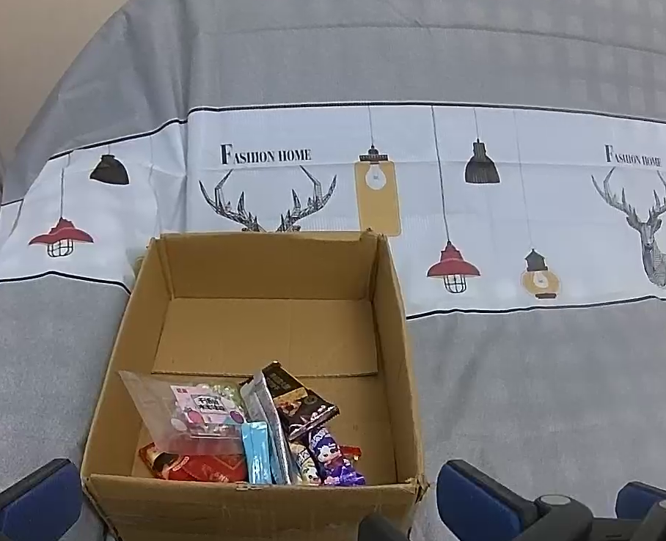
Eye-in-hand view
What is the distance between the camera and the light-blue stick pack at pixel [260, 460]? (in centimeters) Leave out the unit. 48
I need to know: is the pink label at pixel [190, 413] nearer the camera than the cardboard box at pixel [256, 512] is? No
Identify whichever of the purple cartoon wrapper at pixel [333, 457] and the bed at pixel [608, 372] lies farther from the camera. bed
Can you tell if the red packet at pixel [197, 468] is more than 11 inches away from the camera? Yes
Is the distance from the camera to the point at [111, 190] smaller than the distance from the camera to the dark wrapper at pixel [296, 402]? No
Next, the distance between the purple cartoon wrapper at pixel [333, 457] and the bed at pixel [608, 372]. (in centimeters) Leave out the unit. 40
